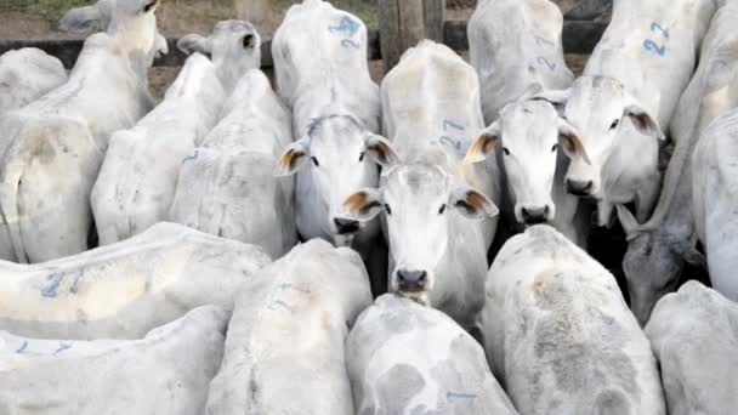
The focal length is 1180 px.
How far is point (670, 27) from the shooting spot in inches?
269

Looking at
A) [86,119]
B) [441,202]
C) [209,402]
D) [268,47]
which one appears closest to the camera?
[209,402]

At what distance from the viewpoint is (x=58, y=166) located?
20.0 ft

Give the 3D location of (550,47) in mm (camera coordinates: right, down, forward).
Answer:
(1090, -959, 7062)

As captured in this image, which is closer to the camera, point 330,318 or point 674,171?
point 330,318

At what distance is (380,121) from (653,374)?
298 cm

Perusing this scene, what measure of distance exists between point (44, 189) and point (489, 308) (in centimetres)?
246

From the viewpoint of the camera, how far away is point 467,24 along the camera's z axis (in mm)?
7676

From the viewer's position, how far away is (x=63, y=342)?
14.7ft

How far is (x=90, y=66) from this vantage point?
7.23 metres

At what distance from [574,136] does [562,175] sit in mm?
419

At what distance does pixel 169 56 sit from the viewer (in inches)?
344

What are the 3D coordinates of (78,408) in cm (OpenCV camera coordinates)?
(-104, 72, 420)

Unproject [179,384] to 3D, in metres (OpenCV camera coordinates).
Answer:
(-0.70, 0.65, 4.33)

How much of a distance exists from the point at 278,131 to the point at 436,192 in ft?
5.43

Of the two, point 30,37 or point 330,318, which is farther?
point 30,37

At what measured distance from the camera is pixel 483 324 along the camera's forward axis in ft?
16.7

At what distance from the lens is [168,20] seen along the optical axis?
1269 cm

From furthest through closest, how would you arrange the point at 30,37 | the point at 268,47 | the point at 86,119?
the point at 30,37 > the point at 268,47 > the point at 86,119

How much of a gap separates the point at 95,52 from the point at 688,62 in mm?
3641

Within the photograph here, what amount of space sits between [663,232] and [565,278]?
1.47 meters

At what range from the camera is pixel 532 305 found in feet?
14.9

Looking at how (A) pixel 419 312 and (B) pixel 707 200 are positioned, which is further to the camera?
(B) pixel 707 200
